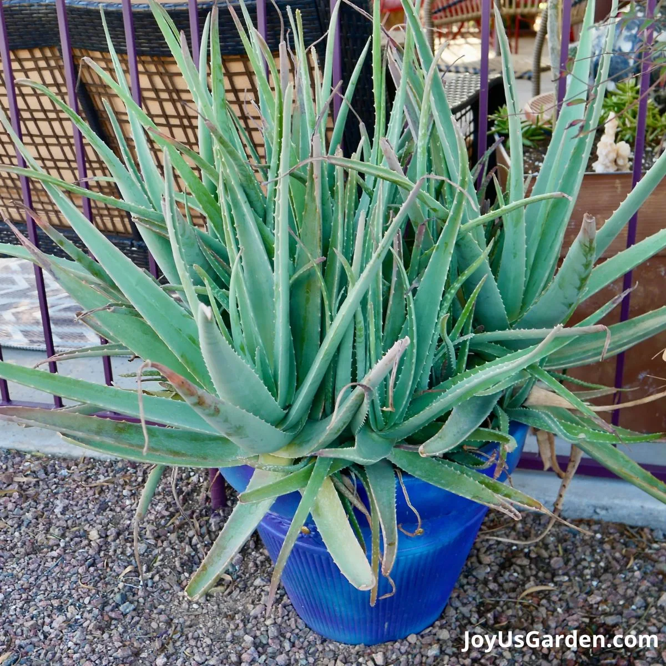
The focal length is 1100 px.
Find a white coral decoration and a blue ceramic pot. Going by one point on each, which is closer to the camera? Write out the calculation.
White coral decoration: pixel (611, 150), depth ≈ 222.1 cm
Blue ceramic pot: pixel (410, 567), depth ≈ 166.0 cm
Comparison: 166.0 < 222.1
Closer: blue ceramic pot
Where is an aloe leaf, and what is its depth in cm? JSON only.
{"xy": [283, 270], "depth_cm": 145.3}
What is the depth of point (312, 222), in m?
1.507
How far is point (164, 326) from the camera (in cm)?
145.4
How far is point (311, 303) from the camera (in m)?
1.521
